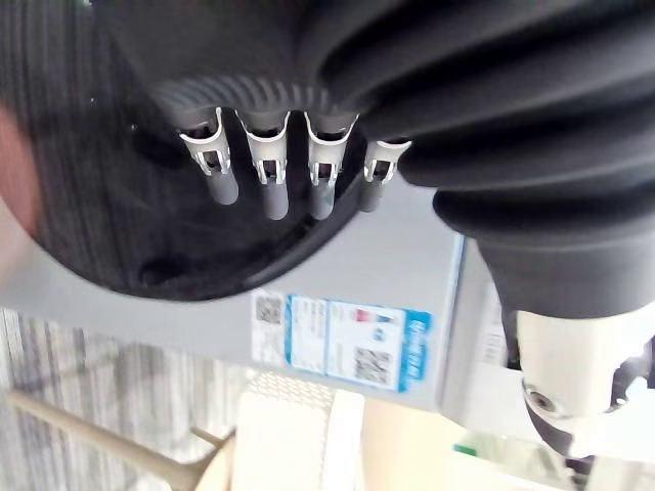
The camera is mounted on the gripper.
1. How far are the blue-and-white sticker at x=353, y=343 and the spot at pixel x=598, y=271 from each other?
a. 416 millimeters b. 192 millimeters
b
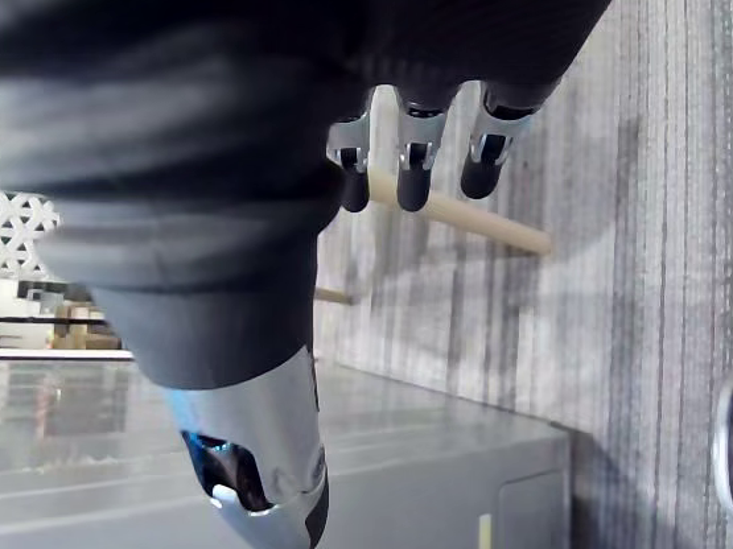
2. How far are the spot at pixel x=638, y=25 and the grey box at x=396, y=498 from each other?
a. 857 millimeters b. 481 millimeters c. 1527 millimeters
b
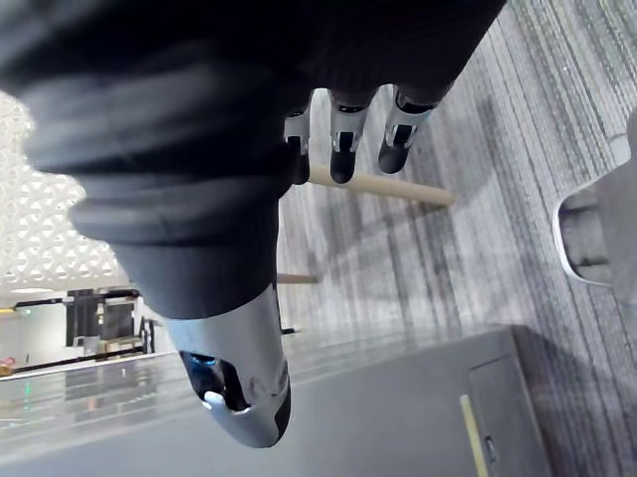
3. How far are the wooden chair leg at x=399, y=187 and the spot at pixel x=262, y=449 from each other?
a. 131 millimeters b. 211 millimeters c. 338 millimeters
c
